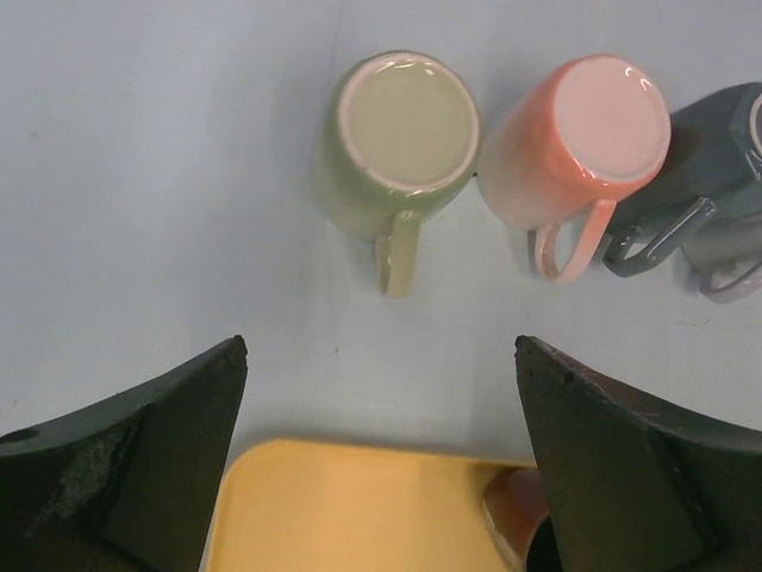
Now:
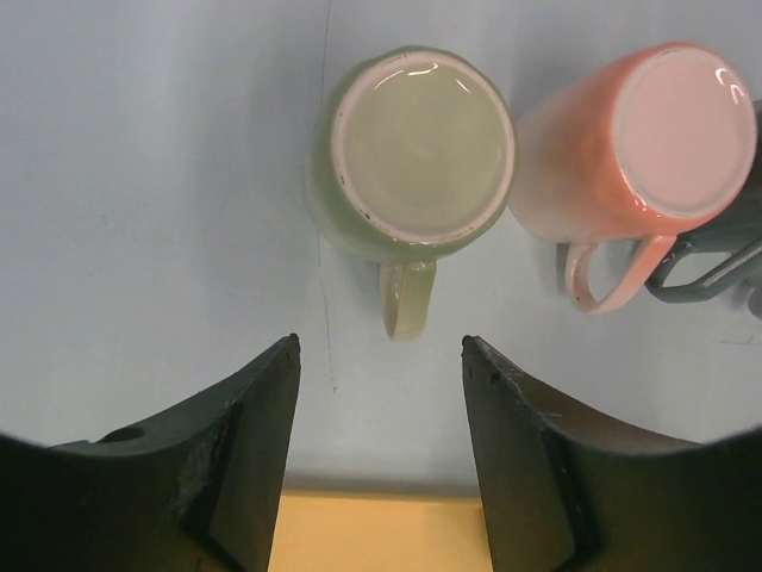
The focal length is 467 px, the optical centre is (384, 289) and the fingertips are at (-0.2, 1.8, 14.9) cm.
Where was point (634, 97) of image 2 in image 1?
[569, 89]
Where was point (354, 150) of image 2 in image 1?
[355, 121]
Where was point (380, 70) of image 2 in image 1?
[374, 64]
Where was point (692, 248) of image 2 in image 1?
[640, 231]
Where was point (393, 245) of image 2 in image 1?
[386, 194]
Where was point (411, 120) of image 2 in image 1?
[398, 100]
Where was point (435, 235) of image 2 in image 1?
[418, 185]
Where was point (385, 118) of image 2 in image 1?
[378, 98]
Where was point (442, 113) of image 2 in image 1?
[421, 96]
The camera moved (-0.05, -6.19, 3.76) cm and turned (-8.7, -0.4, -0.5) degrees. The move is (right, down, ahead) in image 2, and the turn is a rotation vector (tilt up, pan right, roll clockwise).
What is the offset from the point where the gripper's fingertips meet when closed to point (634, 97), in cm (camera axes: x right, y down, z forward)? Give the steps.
Match in image 1: (569, 89)
Lens distortion: small
Without the rotation = (569, 89) rotated by (8.7, 0.4, 0.5) degrees = (590, 0)
Disparity in y = 0 - 97 = -97 px
Pixels from centre = 0 - 289 = -289 px
Depth = (focal length * move down - pixels from centre * move ahead) / disparity = (467 * (-6.19) - (-289) * 3.76) / (-97) = (-2890.73 - (-1086.64)) / (-97) = -1804.09 / (-97) = 18.6 cm
Right of the camera ~ 10.1 cm
Down from the camera ~ -7.8 cm
Offset = (right, down, depth) - fingertips = (10.1, -7.8, 18.6) - (-0.2, 1.8, 14.9) = (10.3, -9.6, 3.7) cm
Between the fingers? no
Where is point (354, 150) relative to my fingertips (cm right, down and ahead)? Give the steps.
Match in image 1: (355, 121)
Lens distortion: small
Without the rotation = (355, 121) rotated by (8.7, 0.4, 0.5) degrees = (358, 35)
Disparity in y = 35 - 150 = -115 px
Pixels from centre = 35 - 289 = -254 px
Depth = (focal length * move down - pixels from centre * move ahead) / disparity = (467 * (-6.19) - (-254) * 3.76) / (-115) = (-2890.73 - (-955.04)) / (-115) = -1935.69 / (-115) = 16.8 cm
Right of the camera = (x - centre x) * depth / focal length = (354 - 384) * 16.8 / 467 = -1.1 cm
Down from the camera = (y - centre y) * depth / focal length = (150 - 289) * 16.8 / 467 = -5.0 cm
Offset = (right, down, depth) - fingertips = (-1.1, -5.0, 16.8) - (-0.2, 1.8, 14.9) = (-0.9, -6.8, 1.9) cm
Between the fingers? no
